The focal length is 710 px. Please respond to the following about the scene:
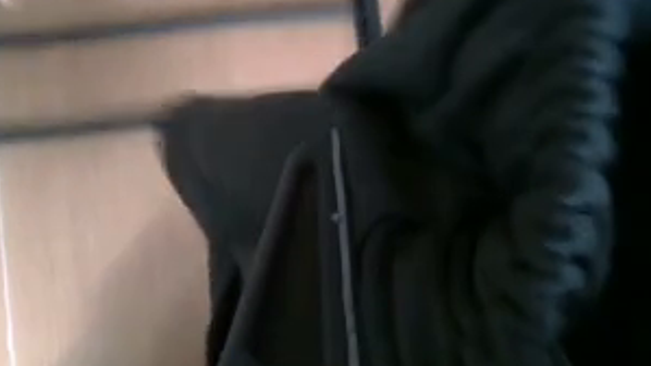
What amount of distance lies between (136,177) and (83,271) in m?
0.180

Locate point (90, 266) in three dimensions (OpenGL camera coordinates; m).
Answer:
(-0.396, -0.141, -1.190)

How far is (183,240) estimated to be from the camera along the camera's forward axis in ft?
3.985

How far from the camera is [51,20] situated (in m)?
1.210

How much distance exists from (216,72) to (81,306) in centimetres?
46.1

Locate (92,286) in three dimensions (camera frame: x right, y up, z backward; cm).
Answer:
(-39.2, -17.4, -118.8)

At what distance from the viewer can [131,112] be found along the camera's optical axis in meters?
1.216

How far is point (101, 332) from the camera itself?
3.885 feet

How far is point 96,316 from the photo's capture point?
118.5 centimetres

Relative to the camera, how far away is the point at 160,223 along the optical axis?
1.213 meters

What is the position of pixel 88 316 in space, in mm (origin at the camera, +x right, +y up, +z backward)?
(-398, -225, -1183)

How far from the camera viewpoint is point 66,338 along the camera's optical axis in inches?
46.24

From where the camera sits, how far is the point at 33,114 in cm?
119.0

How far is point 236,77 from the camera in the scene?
49.19 inches
